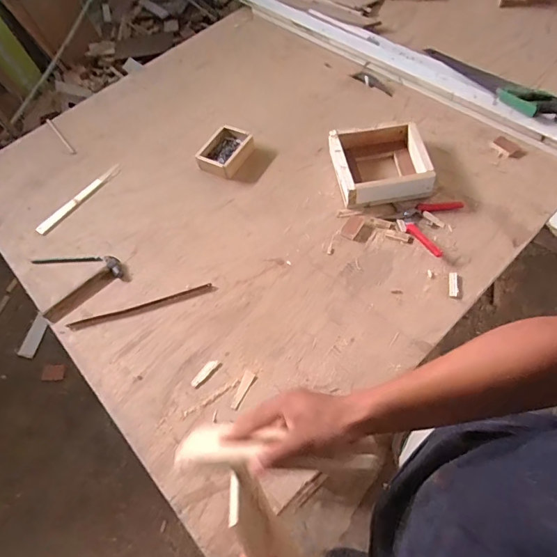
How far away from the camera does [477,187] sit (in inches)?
35.19

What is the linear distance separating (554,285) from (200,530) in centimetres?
152.2

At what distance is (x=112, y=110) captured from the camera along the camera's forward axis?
1182mm

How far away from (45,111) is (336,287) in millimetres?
2236

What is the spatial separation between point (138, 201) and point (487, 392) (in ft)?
2.872

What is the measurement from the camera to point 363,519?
1.256 metres

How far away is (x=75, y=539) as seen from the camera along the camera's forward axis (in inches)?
51.68

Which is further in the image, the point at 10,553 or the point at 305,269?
the point at 10,553

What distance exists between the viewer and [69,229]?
0.979 metres

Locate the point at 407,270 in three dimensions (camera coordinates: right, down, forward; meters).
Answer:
(0.261, -0.016, 0.820)

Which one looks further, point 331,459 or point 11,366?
point 11,366

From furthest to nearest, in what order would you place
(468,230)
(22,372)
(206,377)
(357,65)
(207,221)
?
(22,372), (357,65), (207,221), (468,230), (206,377)

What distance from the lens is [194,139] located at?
113.9 centimetres

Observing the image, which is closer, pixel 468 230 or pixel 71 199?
pixel 468 230

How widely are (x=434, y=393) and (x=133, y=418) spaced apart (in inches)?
21.08

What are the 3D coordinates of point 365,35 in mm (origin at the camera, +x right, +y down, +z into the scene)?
(259, -728, 1213)

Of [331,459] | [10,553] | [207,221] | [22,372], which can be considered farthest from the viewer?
[22,372]

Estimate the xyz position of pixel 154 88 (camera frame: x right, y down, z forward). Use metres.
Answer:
(-0.363, -0.557, 1.191)

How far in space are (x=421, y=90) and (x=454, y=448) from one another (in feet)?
3.039

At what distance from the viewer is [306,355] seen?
74.7 centimetres

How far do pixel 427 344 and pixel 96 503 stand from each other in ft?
4.072

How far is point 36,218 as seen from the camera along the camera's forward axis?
101.3 cm

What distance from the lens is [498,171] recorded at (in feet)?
2.979
